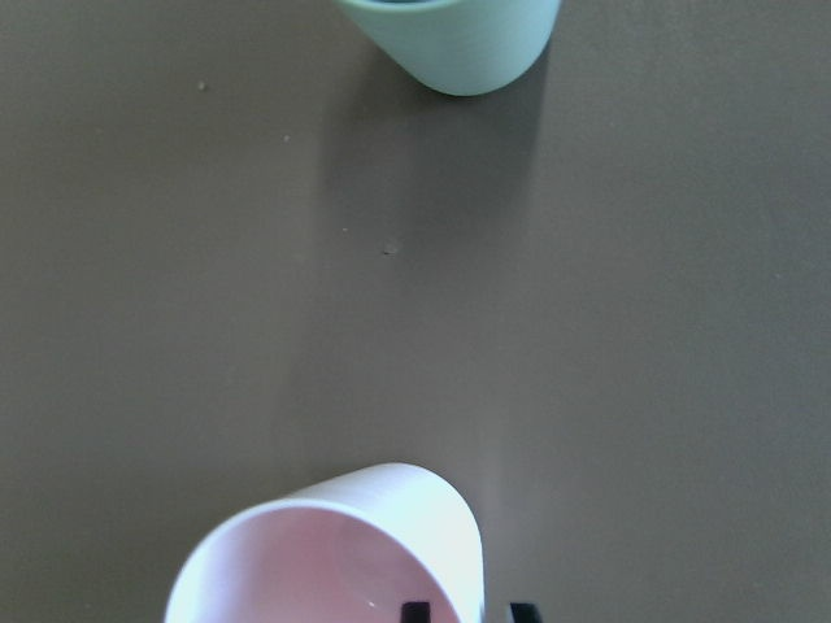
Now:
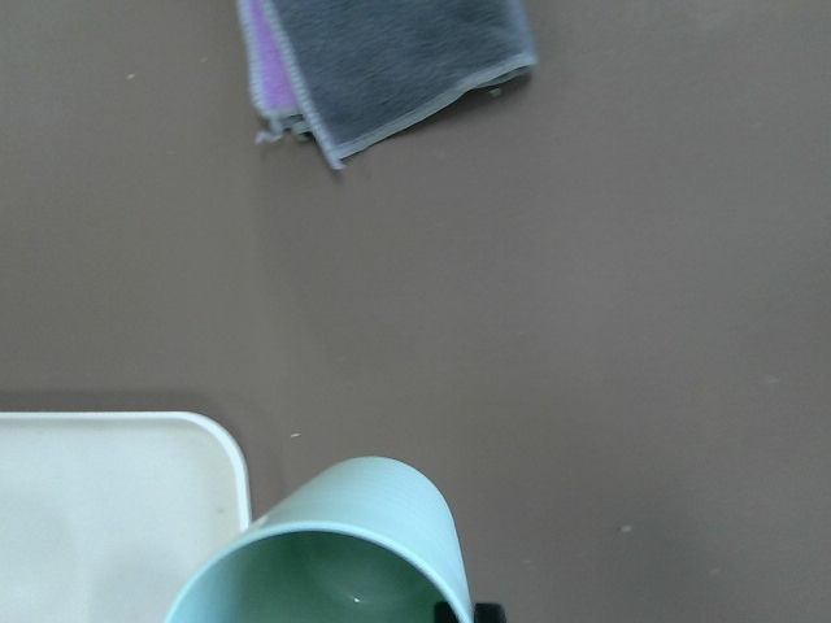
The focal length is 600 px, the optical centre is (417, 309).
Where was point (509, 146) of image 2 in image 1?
out of view
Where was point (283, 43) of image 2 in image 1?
out of view
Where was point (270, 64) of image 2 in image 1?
out of view
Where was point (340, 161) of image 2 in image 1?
out of view
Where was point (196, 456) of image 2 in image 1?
out of view
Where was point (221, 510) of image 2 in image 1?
out of view
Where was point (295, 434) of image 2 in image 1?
out of view
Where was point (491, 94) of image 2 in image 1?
out of view
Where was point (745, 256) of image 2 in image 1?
out of view
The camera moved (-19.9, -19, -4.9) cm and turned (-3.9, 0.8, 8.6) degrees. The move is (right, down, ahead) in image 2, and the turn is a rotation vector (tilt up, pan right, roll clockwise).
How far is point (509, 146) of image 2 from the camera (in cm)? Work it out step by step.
In image 1: out of view, so can't triangulate
Depth by eye ≈ 27.3 cm
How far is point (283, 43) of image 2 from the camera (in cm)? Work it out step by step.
In image 1: out of view, so can't triangulate
Depth by eye ≈ 28.1 cm
